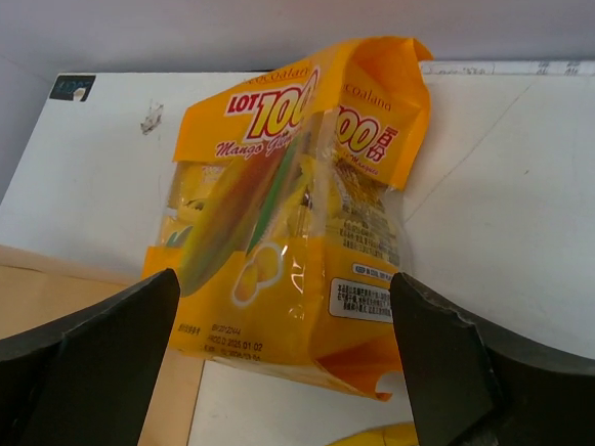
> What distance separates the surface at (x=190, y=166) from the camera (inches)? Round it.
approximately 9 inches
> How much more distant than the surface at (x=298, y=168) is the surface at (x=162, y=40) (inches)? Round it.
approximately 8 inches
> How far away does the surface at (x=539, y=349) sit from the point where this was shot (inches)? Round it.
approximately 3 inches
